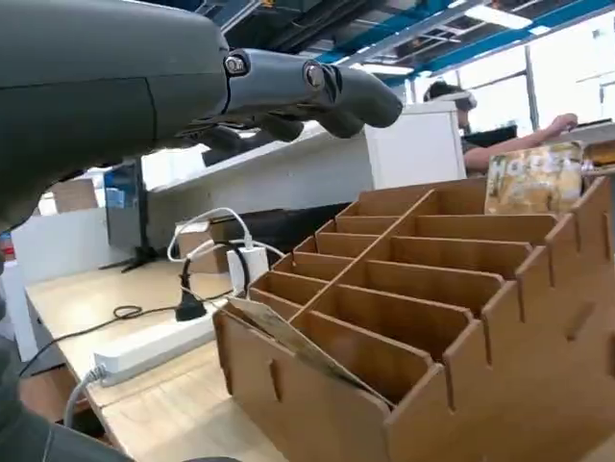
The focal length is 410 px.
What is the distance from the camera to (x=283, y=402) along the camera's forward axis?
0.23 meters

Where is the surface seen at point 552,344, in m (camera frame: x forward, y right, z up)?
(0.188, 0.109, -0.051)

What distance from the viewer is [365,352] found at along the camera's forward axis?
0.652ft

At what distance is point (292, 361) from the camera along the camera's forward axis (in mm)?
210

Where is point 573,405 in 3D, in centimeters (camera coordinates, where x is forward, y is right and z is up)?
(19.9, 12.6, -8.3)

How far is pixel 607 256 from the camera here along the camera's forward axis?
0.680 ft

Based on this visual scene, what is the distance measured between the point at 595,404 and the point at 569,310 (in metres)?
0.06

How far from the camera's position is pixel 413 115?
598 mm

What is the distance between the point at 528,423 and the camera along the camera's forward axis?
0.18m

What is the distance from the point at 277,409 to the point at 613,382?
0.589 ft

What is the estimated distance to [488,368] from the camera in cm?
16.6

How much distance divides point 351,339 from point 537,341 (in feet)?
0.27

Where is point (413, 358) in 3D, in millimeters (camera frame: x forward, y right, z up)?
(172, 44, -53)

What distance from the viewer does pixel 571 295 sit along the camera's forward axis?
0.19 m

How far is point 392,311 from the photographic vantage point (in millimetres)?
210
